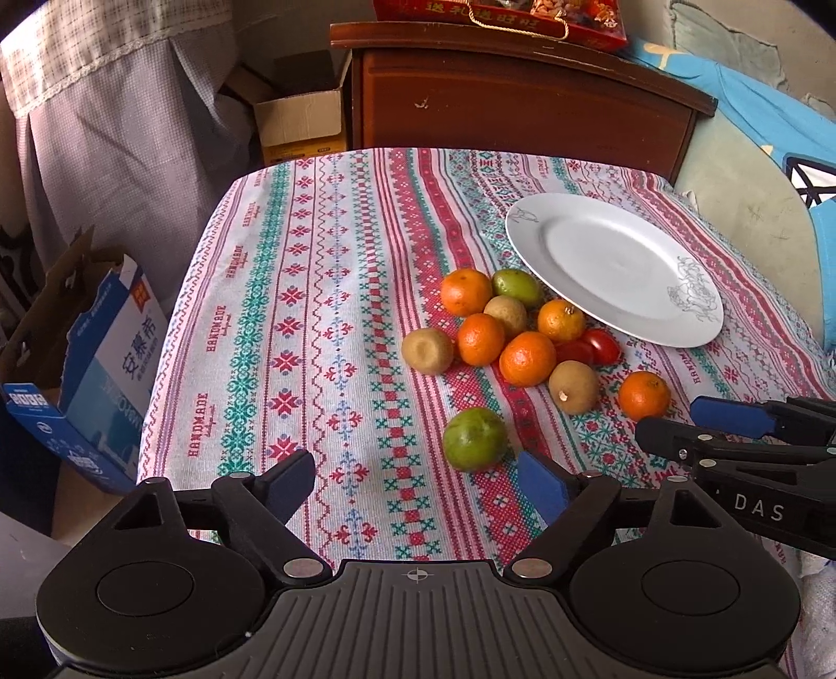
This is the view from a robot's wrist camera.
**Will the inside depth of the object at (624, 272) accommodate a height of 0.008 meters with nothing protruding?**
yes

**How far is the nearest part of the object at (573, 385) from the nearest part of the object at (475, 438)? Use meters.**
about 0.045 meters

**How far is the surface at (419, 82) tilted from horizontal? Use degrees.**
about 89 degrees

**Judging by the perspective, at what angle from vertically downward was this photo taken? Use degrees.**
about 42 degrees

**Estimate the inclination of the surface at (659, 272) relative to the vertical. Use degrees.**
about 89 degrees

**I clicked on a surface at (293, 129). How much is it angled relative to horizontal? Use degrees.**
about 85 degrees

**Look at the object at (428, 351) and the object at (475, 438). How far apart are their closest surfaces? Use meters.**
about 0.040 meters

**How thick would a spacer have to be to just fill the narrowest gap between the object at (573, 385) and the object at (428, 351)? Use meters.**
about 0.053 meters

